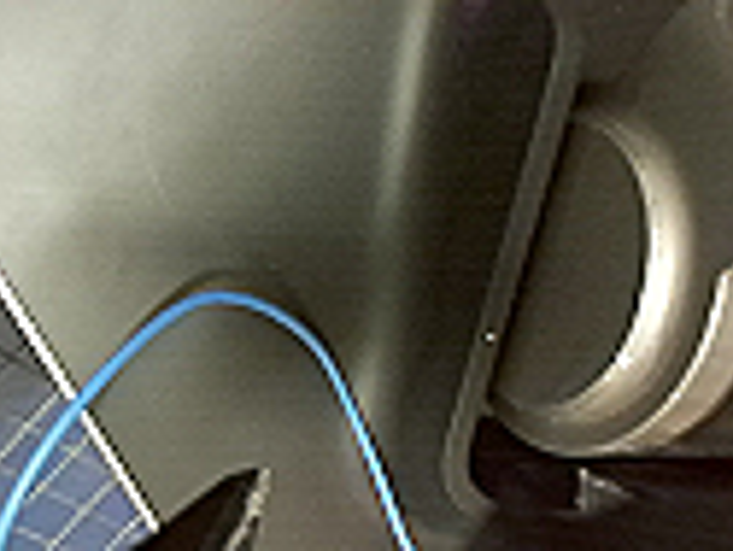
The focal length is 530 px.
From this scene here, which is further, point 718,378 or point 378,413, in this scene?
point 378,413

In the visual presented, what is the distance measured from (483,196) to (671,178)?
57mm

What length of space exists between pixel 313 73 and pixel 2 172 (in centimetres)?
10.7

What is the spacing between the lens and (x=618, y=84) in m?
0.171

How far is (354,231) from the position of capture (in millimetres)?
201

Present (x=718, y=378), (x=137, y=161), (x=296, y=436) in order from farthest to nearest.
(x=296, y=436) > (x=137, y=161) > (x=718, y=378)

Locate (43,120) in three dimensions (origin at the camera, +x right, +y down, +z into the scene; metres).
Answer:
(-0.102, -0.049, 0.161)

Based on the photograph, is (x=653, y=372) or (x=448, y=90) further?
(x=448, y=90)

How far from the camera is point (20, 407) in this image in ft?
1.561

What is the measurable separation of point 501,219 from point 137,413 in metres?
0.147

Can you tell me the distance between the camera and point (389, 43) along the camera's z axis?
194mm

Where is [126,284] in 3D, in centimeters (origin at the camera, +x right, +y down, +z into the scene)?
(-8.3, 0.3, 17.7)

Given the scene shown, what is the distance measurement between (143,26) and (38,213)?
0.229ft

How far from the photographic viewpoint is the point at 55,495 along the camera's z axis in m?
0.508

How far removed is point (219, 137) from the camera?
18.0 cm

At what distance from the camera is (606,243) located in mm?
160

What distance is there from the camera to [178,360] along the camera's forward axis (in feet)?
0.616

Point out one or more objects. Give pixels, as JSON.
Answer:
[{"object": "thin blue cable", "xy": [296, 325]}]
